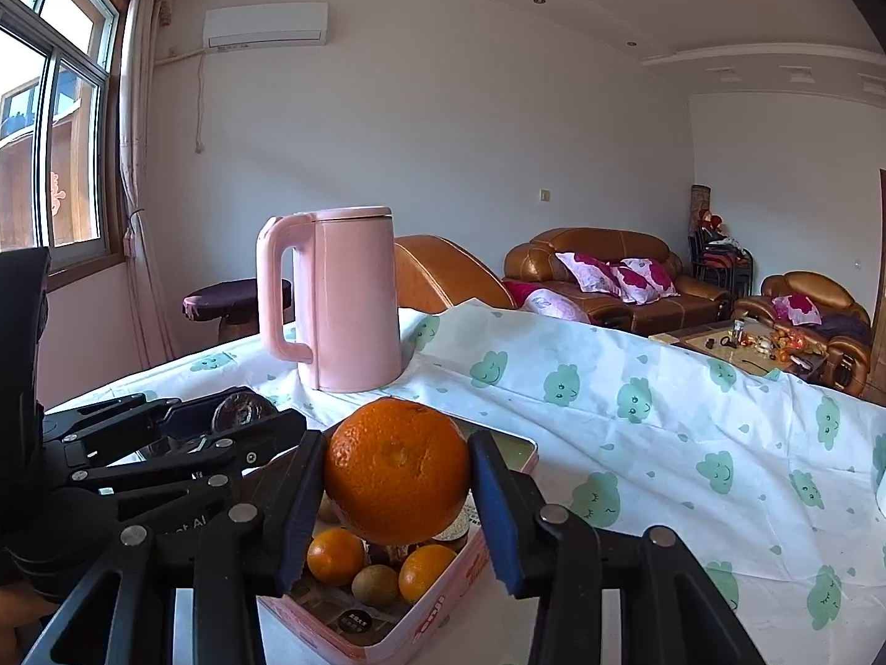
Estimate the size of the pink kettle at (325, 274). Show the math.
Actual size ≈ 21.1 cm
Edges: (321, 210), (334, 391)
Apparent size = sqrt((334 - 321)^2 + (391 - 210)^2) = 181 px
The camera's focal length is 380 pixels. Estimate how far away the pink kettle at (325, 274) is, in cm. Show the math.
Distance from the camera = focal length * actual size / apparent size = 380 * 21.1 / 181 = 44.3 cm
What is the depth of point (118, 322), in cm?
157.4
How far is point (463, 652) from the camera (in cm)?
15.2
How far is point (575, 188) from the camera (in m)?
2.774
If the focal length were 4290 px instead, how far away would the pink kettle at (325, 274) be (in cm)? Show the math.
Distance from the camera = focal length * actual size / apparent size = 4290 * 21.1 / 181 = 500.1 cm
